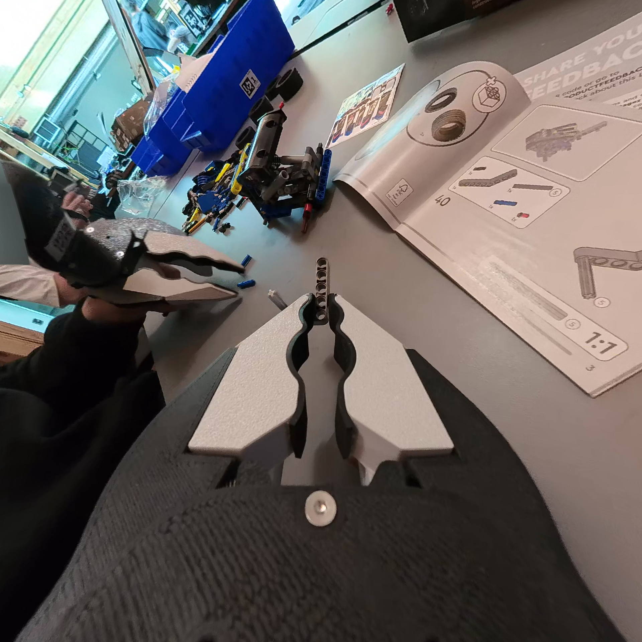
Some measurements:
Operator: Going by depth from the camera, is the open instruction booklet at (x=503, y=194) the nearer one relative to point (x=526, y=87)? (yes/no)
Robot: Yes.
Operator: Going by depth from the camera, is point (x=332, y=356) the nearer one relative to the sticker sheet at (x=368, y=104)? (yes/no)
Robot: Yes.
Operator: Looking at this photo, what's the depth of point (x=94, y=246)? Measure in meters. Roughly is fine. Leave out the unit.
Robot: 0.26
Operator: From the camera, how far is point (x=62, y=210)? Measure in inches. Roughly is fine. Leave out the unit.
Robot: 9
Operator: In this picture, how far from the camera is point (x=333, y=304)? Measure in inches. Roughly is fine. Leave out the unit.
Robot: 5
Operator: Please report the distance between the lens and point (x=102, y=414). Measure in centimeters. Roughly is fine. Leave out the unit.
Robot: 26
